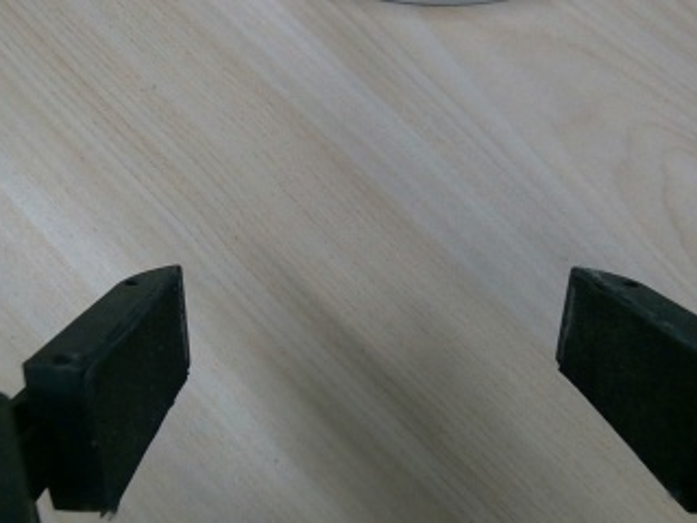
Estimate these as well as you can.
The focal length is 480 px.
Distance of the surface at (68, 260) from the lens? around 14 cm
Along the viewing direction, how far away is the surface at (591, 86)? around 15 cm
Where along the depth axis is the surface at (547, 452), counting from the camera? around 13 cm
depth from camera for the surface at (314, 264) around 14 cm
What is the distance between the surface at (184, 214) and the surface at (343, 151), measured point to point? around 5 cm
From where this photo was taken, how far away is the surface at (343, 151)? around 14 cm
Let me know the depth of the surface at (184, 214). around 14 cm
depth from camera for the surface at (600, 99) around 15 cm
